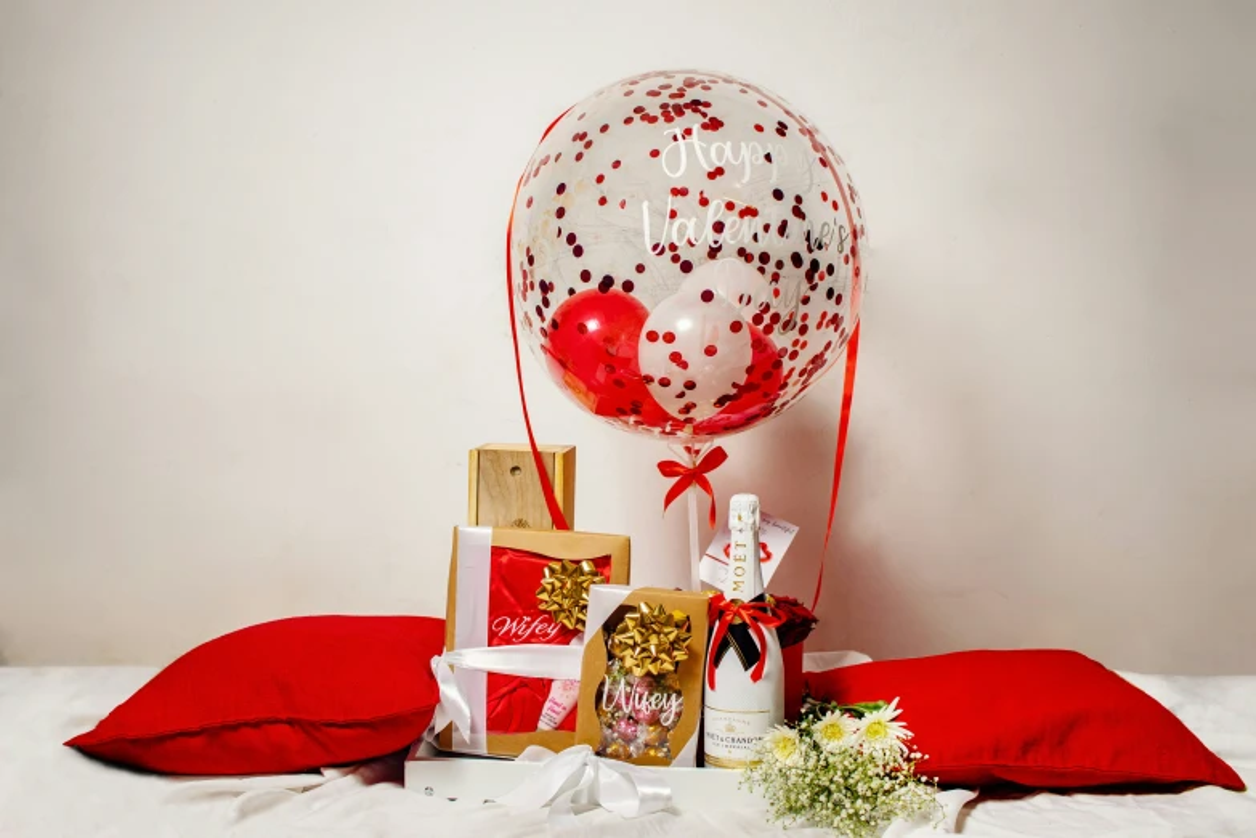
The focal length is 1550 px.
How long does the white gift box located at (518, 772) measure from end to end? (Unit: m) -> 0.397 m
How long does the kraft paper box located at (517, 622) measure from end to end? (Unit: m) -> 0.259 m
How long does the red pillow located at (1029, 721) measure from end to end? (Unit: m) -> 0.485 m
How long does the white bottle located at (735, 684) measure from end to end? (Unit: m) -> 0.294 m
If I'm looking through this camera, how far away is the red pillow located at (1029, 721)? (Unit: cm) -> 169.5 cm
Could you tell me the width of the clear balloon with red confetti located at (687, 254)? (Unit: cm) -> 39.9 cm
